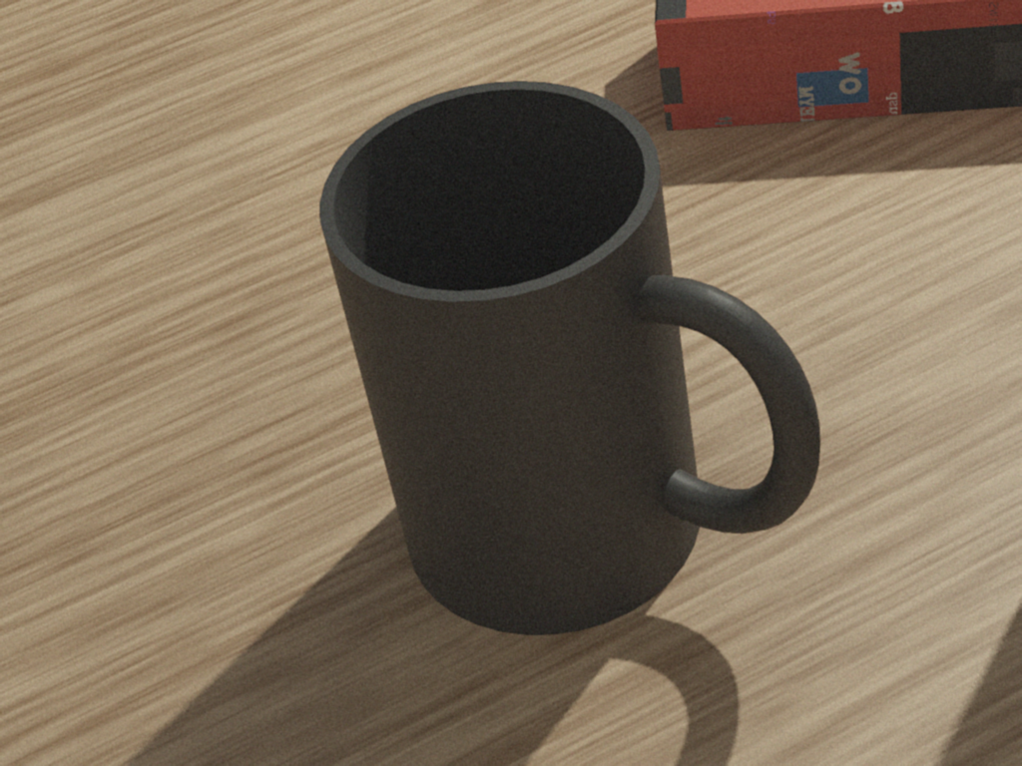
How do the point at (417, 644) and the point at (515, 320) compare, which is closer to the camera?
the point at (515, 320)
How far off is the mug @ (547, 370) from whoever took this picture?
43.2 cm
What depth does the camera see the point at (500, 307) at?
41.8 cm
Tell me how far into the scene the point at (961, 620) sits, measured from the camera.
47.4 cm
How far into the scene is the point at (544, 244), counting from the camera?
49.5 cm
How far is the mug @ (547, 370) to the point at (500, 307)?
2.0 cm
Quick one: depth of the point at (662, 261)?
44.3 cm
